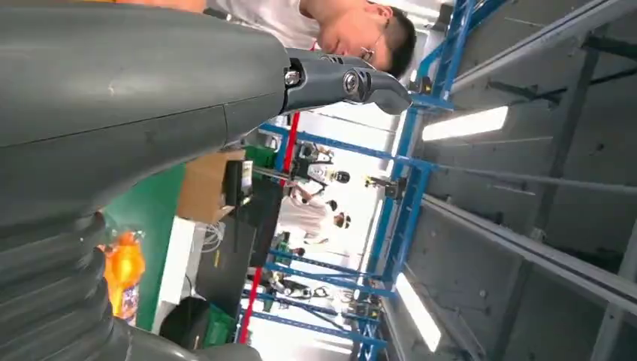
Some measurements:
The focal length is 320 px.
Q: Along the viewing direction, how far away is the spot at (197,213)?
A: The camera is 87.5 centimeters from the spot at (197,213).
